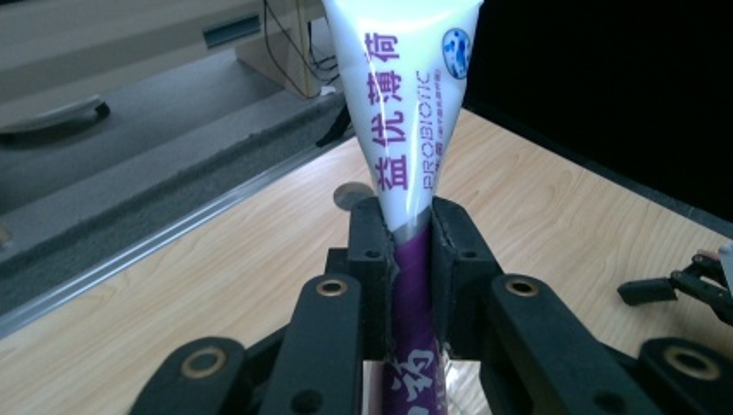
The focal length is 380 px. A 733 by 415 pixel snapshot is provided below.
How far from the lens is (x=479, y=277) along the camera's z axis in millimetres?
77

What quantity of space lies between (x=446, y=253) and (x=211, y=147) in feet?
4.93

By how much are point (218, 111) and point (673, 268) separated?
161.5 centimetres

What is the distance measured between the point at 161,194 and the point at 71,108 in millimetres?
602

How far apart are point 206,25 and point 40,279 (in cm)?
91.2

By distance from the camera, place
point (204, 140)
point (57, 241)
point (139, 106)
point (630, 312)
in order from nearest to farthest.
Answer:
point (630, 312) < point (57, 241) < point (204, 140) < point (139, 106)

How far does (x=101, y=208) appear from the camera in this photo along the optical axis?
4.004 feet

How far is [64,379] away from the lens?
0.993ft

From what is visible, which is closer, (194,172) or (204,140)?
(194,172)

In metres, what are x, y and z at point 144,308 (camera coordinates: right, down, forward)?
(-0.206, 0.093, 0.345)

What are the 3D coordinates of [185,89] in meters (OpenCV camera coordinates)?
(-0.834, -0.547, 1.719)

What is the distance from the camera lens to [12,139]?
57.64 inches

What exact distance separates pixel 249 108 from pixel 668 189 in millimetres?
1471

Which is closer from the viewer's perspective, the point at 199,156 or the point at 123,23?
the point at 123,23

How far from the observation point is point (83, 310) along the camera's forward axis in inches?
13.52

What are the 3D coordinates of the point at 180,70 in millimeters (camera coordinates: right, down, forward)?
(-920, -681, 1843)

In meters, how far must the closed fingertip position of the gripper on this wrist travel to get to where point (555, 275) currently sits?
0.32

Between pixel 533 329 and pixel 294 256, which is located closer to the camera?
pixel 533 329

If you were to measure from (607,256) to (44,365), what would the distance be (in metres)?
0.53

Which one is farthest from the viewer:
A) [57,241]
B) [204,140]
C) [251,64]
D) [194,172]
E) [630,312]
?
[251,64]

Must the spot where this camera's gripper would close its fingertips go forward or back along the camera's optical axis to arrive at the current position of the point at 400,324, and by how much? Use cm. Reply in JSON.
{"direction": "back", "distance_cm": 2.3}

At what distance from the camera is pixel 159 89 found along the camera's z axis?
1.72 m

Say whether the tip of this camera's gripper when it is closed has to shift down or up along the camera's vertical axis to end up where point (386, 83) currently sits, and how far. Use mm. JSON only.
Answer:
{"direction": "up", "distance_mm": 37}

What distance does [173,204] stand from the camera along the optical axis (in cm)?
125.1

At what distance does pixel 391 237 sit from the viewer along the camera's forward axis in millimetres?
93

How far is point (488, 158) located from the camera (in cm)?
49.3

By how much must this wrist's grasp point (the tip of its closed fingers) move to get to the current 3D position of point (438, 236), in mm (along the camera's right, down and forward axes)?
(7, -1, -26)
